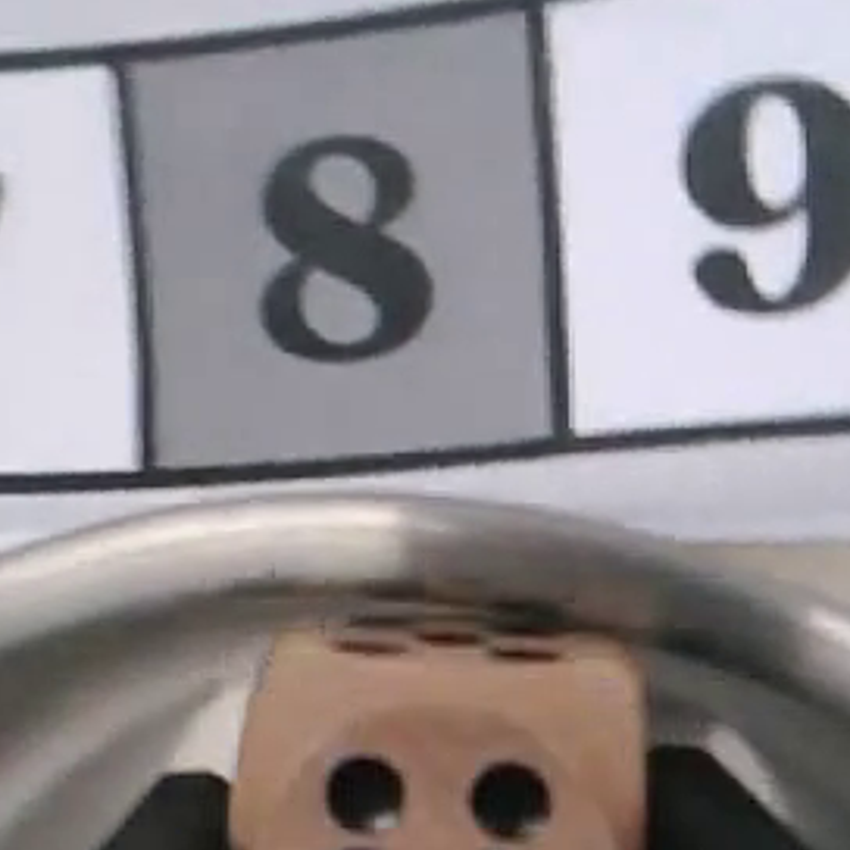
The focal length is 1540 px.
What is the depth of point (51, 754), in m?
0.172
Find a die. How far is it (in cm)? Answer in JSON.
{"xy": [442, 773], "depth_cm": 10.8}
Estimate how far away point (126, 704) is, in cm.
17.0
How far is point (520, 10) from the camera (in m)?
0.162
